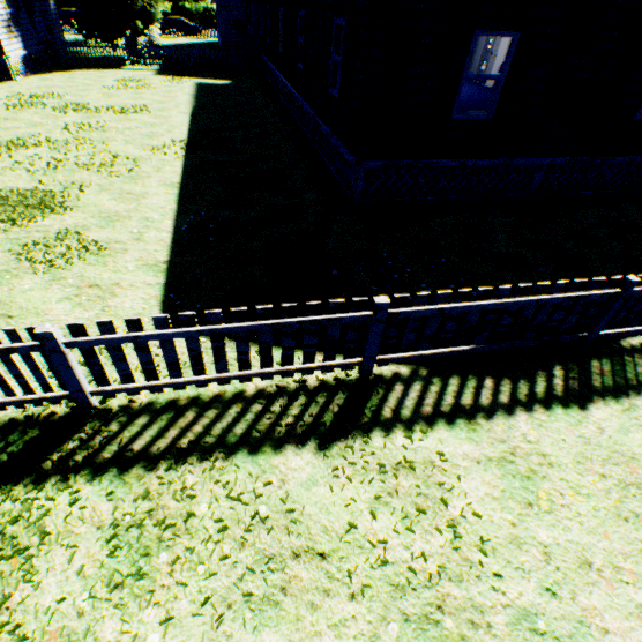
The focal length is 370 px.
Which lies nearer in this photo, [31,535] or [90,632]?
[90,632]

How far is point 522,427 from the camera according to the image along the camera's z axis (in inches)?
185

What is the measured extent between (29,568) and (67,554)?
0.95 feet

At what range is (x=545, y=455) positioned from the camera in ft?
14.5

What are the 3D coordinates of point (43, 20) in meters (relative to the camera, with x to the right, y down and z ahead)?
(-17.23, -18.61, 22.13)

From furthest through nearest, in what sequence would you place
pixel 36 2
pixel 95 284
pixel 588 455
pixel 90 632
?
pixel 36 2
pixel 95 284
pixel 588 455
pixel 90 632

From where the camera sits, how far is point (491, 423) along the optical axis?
4714 mm

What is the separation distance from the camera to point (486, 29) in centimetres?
759

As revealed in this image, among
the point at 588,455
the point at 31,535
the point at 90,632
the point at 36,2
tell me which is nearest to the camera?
the point at 90,632

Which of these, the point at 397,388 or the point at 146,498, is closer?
the point at 146,498

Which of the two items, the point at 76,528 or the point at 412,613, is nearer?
the point at 412,613

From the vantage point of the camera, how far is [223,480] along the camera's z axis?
386cm

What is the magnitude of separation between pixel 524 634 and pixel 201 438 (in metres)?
3.48

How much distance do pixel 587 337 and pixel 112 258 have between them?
817cm

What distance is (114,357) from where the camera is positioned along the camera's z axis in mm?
4030

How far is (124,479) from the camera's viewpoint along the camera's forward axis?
3758mm

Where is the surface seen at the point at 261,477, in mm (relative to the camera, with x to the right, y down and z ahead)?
(-647, 1681, 3929)

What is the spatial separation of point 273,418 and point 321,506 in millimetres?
1171

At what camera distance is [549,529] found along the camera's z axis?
12.5 feet

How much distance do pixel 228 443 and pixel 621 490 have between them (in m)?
4.36

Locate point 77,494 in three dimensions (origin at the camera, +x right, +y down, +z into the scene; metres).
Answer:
(-2.47, 1.76, 3.62)

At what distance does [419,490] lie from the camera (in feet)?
13.1

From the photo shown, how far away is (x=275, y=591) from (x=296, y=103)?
16.7m
